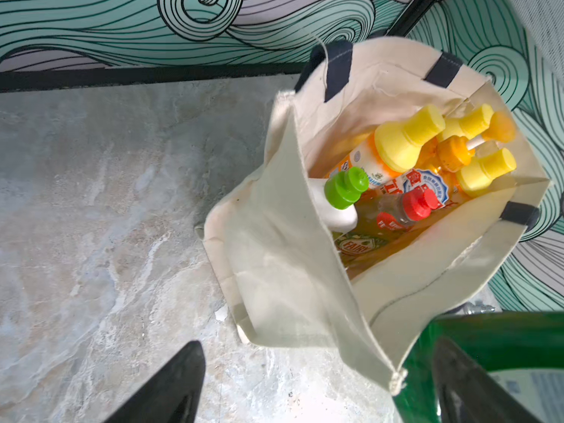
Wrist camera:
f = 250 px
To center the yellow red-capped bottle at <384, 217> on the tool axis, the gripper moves 7.5 cm to the right and 5.4 cm down.
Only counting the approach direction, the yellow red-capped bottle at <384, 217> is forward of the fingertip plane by 18.8 cm.
